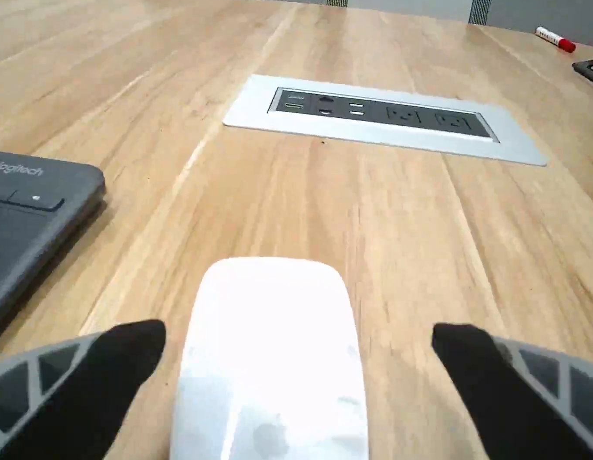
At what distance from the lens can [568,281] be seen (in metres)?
0.202

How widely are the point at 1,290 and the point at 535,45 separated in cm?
83.9

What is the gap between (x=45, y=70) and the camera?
1.261 feet

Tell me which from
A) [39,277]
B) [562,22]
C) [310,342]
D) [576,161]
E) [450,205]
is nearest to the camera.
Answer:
[310,342]

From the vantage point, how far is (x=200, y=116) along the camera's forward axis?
0.322 metres

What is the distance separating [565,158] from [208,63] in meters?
0.348

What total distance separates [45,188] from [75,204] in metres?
0.022

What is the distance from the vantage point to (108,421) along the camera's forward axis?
0.295 ft

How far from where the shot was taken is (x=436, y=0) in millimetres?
2279

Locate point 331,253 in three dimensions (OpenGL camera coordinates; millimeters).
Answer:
(17, -11, -206)

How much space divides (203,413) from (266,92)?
0.980ft

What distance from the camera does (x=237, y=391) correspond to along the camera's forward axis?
0.137 meters

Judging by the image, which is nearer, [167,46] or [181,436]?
[181,436]

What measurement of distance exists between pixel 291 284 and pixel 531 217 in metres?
0.161

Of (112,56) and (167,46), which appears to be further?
(167,46)

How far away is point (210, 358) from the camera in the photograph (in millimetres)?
147

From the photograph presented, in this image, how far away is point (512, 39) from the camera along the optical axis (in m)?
0.716

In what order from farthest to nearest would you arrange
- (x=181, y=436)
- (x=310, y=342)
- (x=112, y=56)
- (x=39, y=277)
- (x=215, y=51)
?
(x=215, y=51) → (x=112, y=56) → (x=39, y=277) → (x=310, y=342) → (x=181, y=436)

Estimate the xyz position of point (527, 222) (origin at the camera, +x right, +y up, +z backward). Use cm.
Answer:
(13.6, 0.4, -24.1)

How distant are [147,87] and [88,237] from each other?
20.8 centimetres

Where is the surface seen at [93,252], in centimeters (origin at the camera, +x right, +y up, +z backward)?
(-9.5, -1.1, -19.2)

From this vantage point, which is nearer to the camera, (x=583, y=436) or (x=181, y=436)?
(x=583, y=436)

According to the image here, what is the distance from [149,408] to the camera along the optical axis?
0.136 meters
